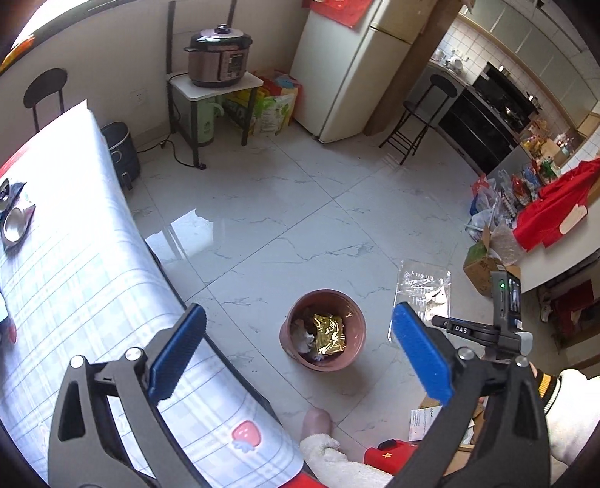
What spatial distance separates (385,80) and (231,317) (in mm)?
1608

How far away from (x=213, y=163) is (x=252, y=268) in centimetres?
63.2

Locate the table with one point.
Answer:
[73, 263]

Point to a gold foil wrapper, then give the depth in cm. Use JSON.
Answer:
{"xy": [330, 333], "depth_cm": 75.2}

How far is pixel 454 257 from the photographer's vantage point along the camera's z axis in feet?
4.438

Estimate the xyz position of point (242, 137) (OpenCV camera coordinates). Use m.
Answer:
(-0.334, -0.620, 1.222)

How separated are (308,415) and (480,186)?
2.311 meters

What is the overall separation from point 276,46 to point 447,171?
1886 millimetres

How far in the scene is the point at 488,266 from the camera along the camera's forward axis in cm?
115.3

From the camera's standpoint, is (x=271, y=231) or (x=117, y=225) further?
(x=271, y=231)

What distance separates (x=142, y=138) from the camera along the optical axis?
102.9 centimetres

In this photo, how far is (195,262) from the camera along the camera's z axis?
898mm

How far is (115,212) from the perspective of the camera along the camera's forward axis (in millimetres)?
189

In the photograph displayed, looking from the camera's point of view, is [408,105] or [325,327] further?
[408,105]

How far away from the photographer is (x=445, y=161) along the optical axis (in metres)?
1.960

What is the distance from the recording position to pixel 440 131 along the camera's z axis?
2286mm

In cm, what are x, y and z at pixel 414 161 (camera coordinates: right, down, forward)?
(98.7, -70.8, 173.3)

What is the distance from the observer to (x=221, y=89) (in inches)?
31.80

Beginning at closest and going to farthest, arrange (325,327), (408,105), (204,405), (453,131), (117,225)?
(204,405) < (117,225) < (325,327) < (408,105) < (453,131)
